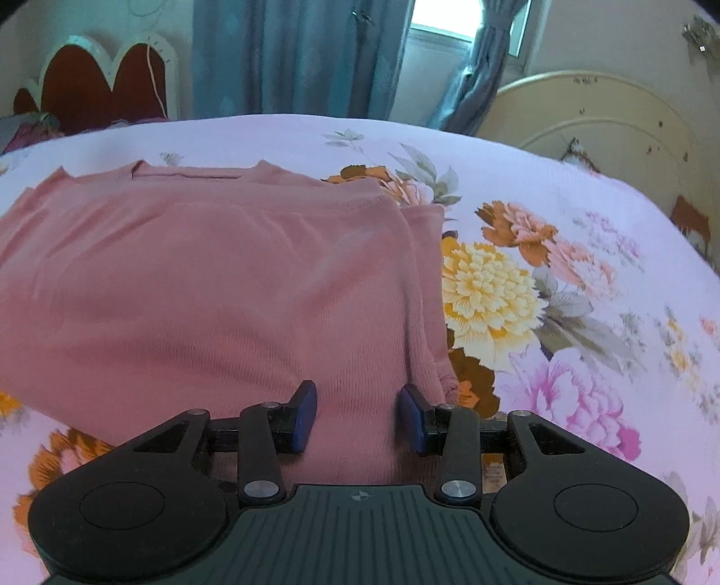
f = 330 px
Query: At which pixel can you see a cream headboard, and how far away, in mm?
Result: (599, 122), 996mm
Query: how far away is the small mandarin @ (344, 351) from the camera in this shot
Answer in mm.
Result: Not in this picture
